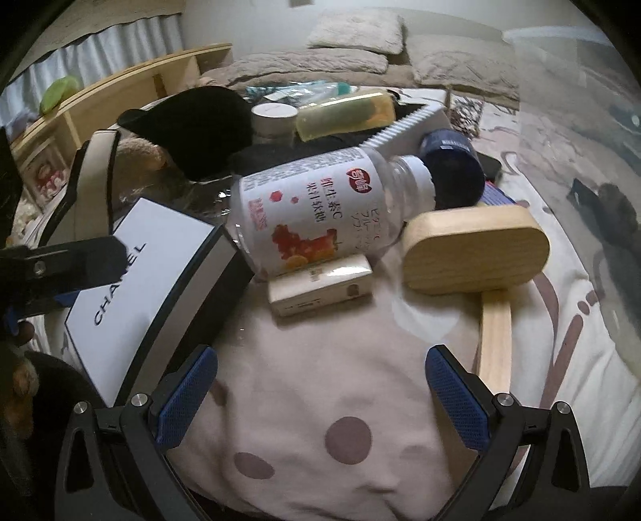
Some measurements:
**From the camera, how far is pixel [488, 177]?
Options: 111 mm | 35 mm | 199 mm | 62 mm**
199 mm

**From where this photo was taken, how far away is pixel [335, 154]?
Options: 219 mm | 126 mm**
126 mm

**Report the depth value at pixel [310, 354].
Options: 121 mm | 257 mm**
121 mm

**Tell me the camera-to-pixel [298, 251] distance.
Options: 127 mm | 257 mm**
127 mm

